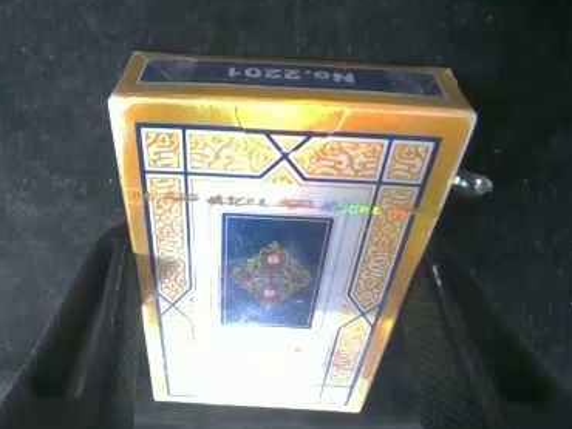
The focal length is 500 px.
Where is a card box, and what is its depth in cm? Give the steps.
Location: (289, 236)
Endpoints: (128, 225), (427, 241)
Size in pixels = sqrt((427 - 128)^2 + (241 - 225)^2) = 299 px
Physical size: about 6.6 cm
Distance = focal length * physical size / size in pixels = 500 * 6.6 / 299 = 11.0 cm
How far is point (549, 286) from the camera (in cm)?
12.7
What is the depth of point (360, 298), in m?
0.124
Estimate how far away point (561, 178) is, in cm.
10.6
